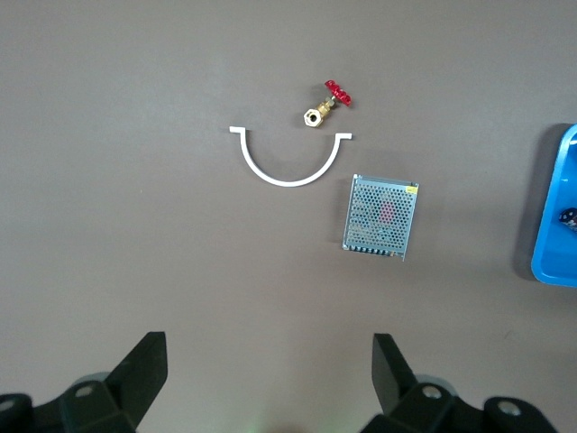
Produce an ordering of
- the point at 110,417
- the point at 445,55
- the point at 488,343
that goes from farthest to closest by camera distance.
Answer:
1. the point at 488,343
2. the point at 445,55
3. the point at 110,417

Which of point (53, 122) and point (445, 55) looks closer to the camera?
point (445, 55)

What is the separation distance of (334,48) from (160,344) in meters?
0.539

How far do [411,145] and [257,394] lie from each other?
1.777 ft

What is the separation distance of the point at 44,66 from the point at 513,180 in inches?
31.84

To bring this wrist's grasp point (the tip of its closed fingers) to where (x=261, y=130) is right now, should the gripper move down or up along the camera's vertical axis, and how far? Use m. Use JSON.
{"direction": "up", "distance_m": 0.213}

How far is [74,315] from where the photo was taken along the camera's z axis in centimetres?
66.5

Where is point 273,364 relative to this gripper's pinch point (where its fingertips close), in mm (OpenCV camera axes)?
(-23, 212, 498)

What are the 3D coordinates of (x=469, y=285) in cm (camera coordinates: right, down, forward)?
(31.4, 11.5, 61.3)

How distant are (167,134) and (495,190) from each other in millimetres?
562

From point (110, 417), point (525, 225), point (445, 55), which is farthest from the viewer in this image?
point (525, 225)

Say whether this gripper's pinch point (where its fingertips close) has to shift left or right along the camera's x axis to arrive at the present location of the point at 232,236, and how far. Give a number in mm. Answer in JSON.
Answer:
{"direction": "left", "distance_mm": 95}

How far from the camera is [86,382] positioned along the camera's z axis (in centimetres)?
10.8

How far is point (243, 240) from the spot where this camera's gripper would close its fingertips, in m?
0.463

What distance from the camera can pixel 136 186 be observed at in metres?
0.613

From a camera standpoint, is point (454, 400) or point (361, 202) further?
point (361, 202)

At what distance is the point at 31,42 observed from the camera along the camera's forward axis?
22.75 inches

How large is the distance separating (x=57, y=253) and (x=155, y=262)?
188 mm

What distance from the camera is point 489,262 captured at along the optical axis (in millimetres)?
604

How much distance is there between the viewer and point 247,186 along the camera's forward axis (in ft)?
1.978

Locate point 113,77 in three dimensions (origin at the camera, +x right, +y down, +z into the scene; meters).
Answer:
(-0.299, -0.240, 0.581)

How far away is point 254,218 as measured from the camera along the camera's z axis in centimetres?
61.3

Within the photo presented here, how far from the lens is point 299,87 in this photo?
56.9 centimetres

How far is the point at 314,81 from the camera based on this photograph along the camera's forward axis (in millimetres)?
566

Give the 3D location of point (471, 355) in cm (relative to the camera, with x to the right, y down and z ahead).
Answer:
(33.2, 24.9, 63.7)

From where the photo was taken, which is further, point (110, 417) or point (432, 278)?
point (432, 278)

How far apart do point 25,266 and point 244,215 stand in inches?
16.98
